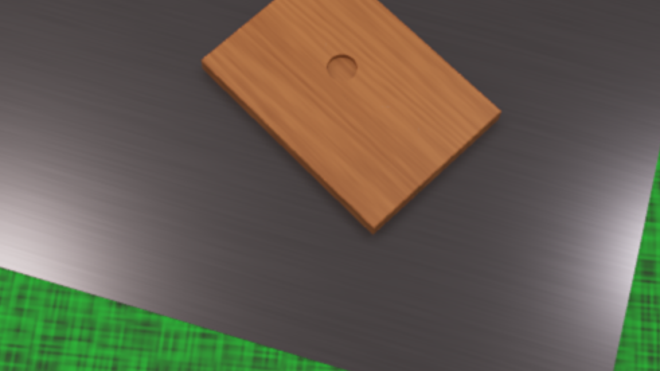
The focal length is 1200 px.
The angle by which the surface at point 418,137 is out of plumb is 90 degrees.
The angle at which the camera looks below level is 69 degrees.
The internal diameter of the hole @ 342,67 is 15 mm.
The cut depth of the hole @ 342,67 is 3 mm.
